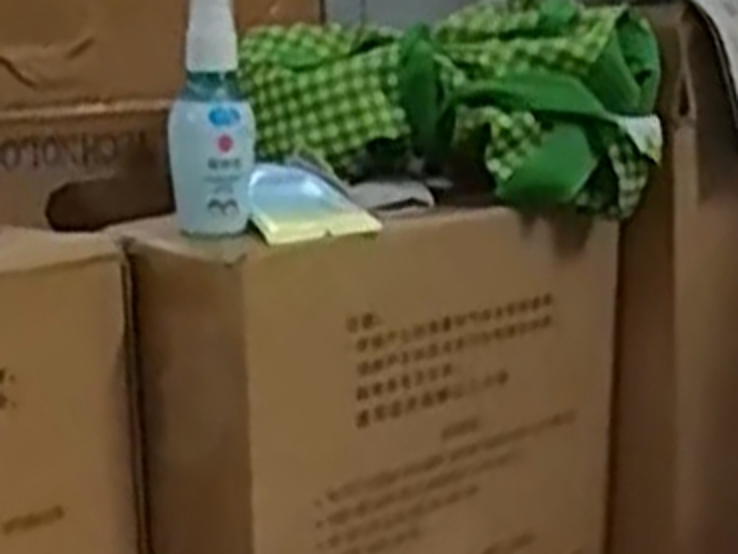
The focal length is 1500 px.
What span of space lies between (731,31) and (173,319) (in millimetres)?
349

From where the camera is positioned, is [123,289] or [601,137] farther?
[601,137]

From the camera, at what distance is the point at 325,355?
0.69 meters

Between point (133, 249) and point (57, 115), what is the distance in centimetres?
22.8

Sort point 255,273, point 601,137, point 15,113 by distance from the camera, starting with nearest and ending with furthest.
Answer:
point 255,273 < point 601,137 < point 15,113

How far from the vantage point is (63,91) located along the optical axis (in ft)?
2.88

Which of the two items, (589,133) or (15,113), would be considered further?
(15,113)

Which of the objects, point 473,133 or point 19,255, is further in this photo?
point 473,133

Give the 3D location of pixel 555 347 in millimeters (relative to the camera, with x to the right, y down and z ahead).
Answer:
(99, 38, 810)

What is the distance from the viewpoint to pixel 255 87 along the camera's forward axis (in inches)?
31.67

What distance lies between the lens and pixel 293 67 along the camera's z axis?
81.1cm

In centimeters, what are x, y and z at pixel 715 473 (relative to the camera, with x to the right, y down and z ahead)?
(19.7, 11.2, 86.7)

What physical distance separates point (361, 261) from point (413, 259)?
33 mm

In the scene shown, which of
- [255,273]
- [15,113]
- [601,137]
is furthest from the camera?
[15,113]

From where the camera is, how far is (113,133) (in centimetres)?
91.0

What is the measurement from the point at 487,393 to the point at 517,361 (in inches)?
1.04

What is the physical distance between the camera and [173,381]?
68.1 cm

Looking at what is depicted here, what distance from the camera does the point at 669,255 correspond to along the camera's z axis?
816 mm

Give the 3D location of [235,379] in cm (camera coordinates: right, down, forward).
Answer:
(-5.9, 4.5, 66.0)

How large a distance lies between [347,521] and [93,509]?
120 mm

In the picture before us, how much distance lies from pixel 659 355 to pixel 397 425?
0.18 m

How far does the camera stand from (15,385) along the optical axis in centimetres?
64.4

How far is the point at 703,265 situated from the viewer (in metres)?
0.83
